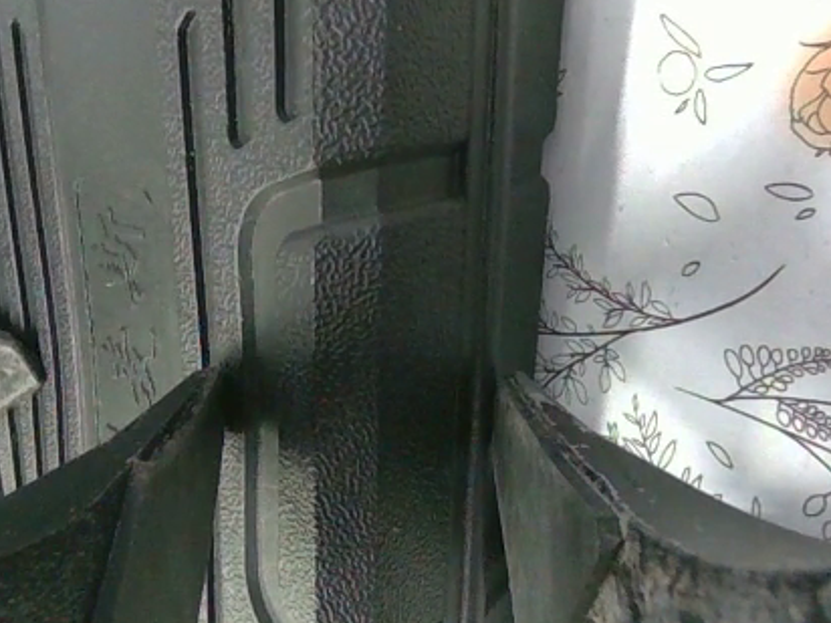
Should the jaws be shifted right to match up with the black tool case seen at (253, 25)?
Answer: No.
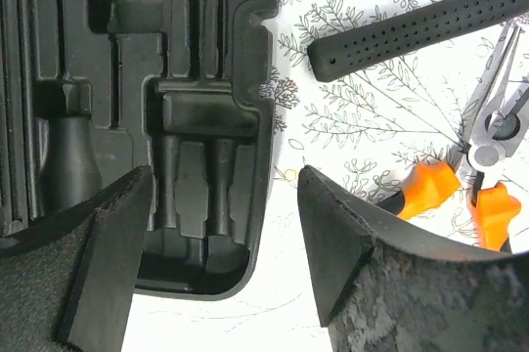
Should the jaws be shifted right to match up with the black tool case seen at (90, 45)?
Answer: No.
